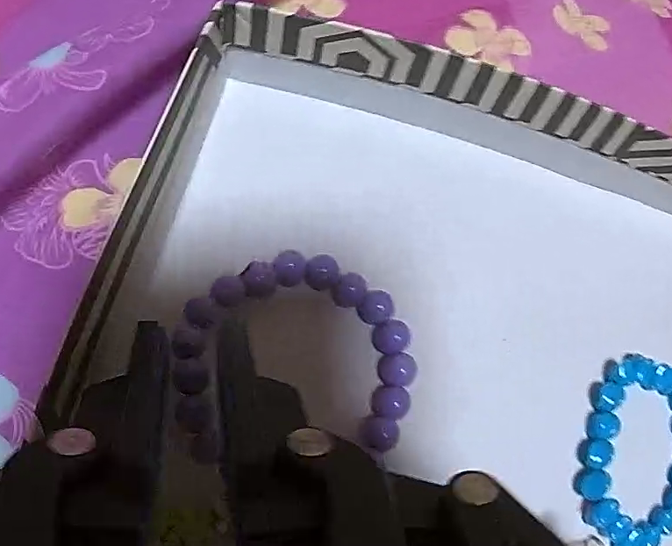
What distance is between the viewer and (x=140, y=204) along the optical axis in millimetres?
125

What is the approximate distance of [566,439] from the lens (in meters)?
0.155

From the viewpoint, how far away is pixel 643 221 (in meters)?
0.192

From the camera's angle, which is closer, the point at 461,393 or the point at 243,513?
the point at 243,513

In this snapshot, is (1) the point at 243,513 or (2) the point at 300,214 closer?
(1) the point at 243,513

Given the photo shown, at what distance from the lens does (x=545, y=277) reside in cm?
17.3

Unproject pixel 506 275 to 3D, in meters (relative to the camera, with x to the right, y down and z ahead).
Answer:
(0.056, 0.002, 0.170)

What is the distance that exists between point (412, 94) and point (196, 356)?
0.106 meters

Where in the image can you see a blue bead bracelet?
(600, 454)

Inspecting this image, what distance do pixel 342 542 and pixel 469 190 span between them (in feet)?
0.459

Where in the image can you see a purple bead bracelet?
(373, 315)

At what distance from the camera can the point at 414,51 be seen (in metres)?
0.155

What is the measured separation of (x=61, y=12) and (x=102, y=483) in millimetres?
189

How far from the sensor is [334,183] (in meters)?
0.169

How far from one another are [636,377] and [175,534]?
5.86 inches

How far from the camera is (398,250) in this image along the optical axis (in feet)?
0.543

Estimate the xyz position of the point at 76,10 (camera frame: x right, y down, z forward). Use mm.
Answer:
(-100, -104, 177)

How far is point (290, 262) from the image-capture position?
15.5 cm

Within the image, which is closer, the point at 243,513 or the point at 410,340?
the point at 243,513
